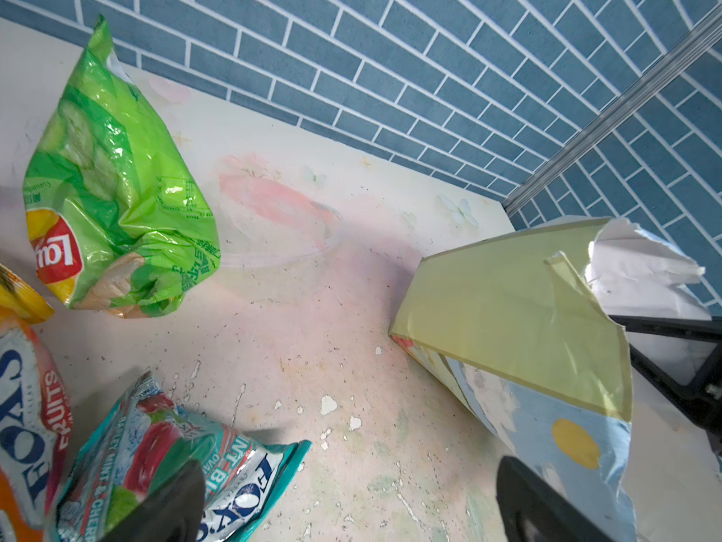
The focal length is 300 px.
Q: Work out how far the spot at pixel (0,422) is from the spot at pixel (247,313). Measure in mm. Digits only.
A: 189
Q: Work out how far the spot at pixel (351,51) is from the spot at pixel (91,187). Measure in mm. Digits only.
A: 430
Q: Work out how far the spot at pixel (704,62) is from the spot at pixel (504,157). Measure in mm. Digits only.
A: 356
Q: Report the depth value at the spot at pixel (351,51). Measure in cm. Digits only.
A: 49.9
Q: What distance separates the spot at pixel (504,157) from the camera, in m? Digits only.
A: 0.770
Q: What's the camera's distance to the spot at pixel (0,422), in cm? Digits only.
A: 13.7
